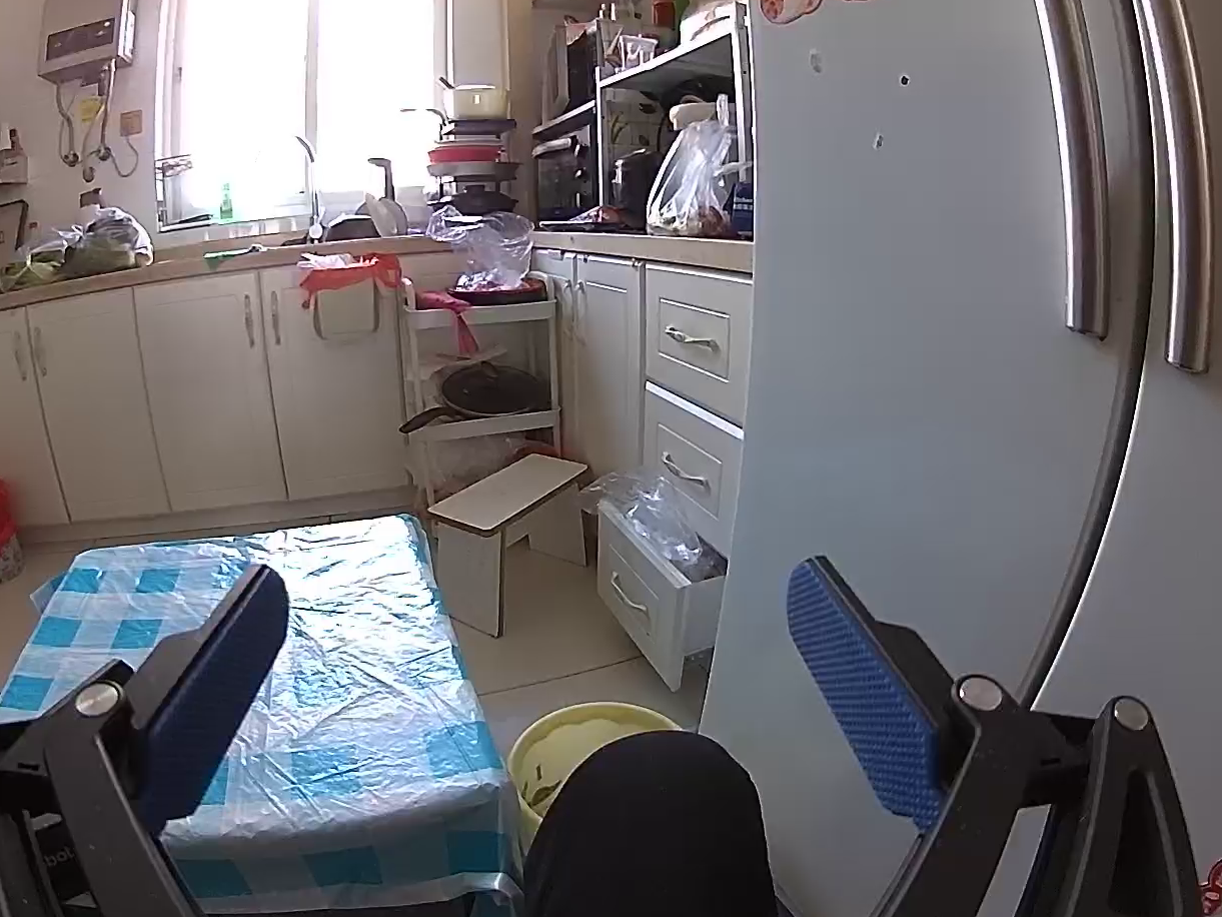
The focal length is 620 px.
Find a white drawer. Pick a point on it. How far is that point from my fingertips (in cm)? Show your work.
Where the fingertips would meet: at (543, 567), depth ≈ 12.9 cm
White drawer: at (697, 316), depth ≈ 92.7 cm
Ahead = object depth − fingertip depth = 92.7 − 12.9 = 79.8 cm
Right of the fingertips ≈ 24.4 cm
Down from the fingertips ≈ -16.2 cm
Total distance = √(ahead² + right² + down²) = √(79.8² + 24.4² + (-16.2)²) = 85.0 cm
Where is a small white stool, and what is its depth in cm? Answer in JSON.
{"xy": [529, 497], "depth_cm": 127.9}
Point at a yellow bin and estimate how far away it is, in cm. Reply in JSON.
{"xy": [557, 741], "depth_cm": 68.1}
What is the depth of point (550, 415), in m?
1.576
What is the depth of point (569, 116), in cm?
172.4
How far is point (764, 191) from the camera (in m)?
0.533
